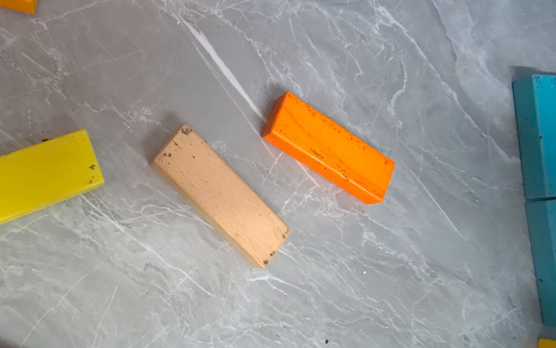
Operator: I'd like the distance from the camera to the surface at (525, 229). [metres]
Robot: 0.350
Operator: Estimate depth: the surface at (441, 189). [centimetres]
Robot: 31.5
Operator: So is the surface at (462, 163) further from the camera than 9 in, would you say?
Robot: Yes.
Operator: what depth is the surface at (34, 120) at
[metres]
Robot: 0.180
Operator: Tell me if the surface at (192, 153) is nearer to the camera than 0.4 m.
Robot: Yes.
